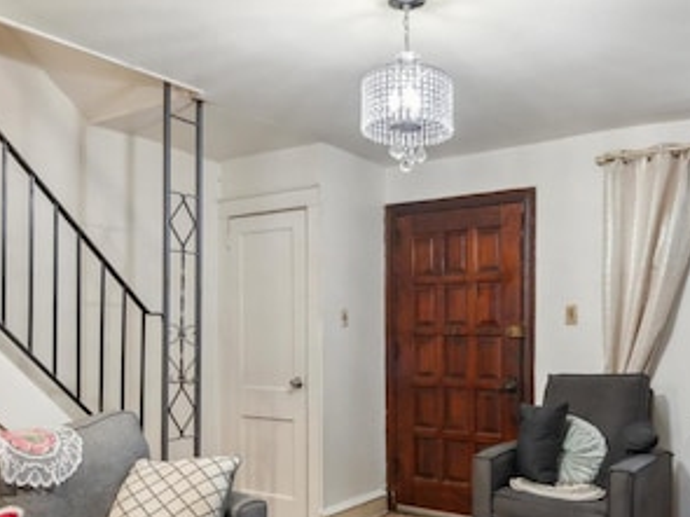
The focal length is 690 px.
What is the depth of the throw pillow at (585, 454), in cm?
360.5
